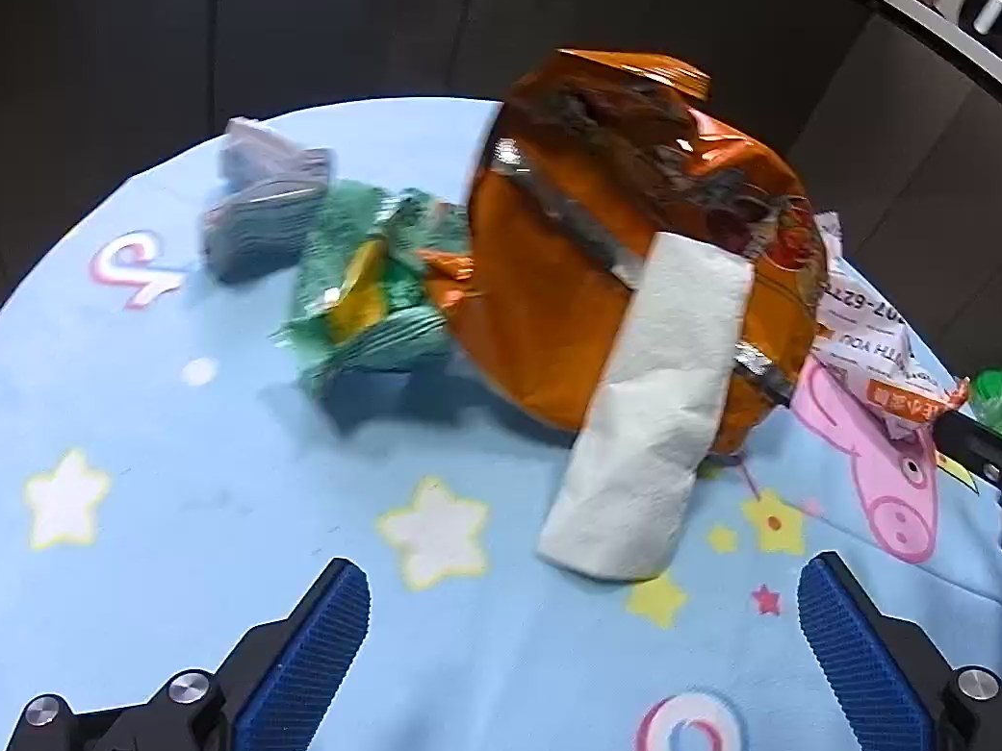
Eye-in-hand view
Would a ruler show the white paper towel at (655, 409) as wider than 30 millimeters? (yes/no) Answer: Yes
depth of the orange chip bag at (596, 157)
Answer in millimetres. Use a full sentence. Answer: The orange chip bag at (596, 157) has a depth from the camera of 186 millimeters.
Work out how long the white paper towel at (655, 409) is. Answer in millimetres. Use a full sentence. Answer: Lengthwise, the white paper towel at (655, 409) comes in at around 118 millimeters.
